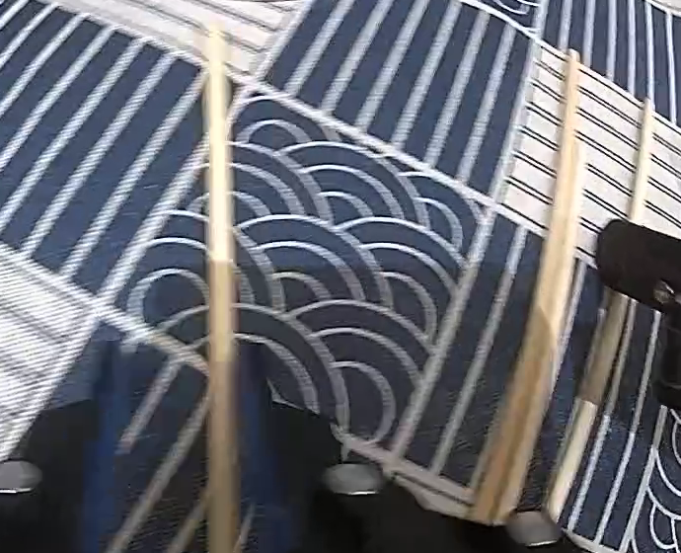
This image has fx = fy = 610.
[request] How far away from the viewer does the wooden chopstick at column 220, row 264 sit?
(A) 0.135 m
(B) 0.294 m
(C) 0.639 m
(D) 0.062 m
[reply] A
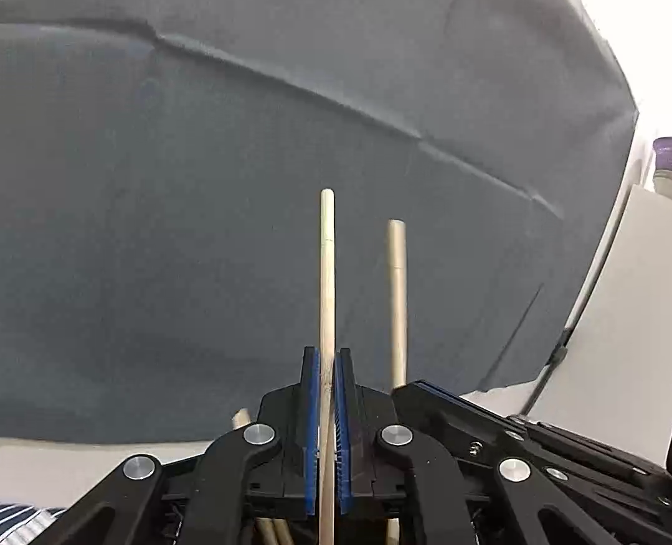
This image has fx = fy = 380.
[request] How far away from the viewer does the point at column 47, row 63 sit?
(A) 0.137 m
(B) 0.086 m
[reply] A
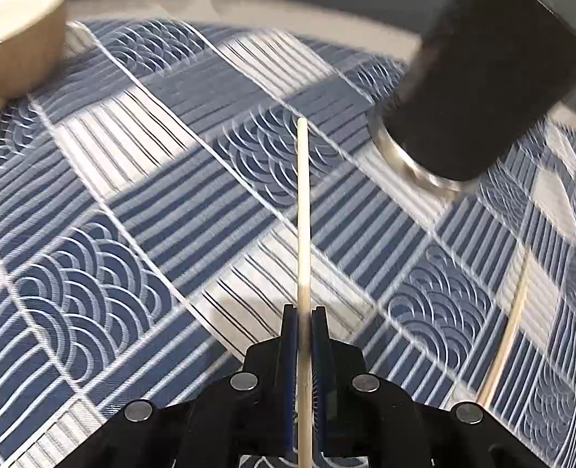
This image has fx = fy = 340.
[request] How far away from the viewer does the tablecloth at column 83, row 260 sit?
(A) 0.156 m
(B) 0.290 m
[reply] A
